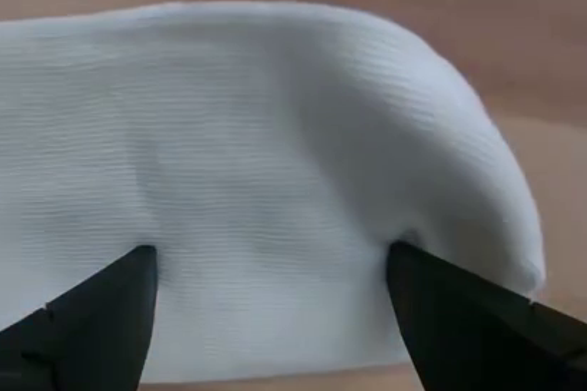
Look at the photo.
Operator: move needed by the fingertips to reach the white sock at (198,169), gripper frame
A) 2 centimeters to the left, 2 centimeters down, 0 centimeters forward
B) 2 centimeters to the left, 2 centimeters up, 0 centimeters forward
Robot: B
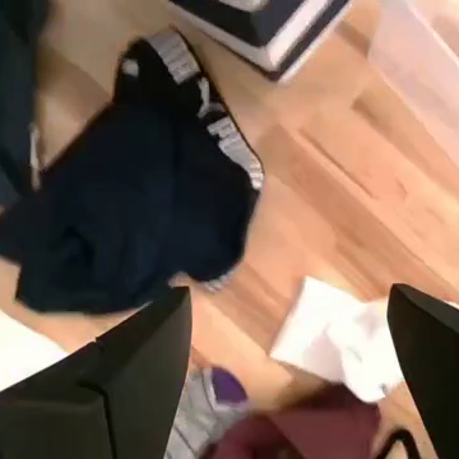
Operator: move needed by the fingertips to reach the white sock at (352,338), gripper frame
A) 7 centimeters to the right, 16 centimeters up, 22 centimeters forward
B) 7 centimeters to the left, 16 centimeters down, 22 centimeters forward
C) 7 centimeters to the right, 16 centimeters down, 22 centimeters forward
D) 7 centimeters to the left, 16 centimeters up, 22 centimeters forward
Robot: C
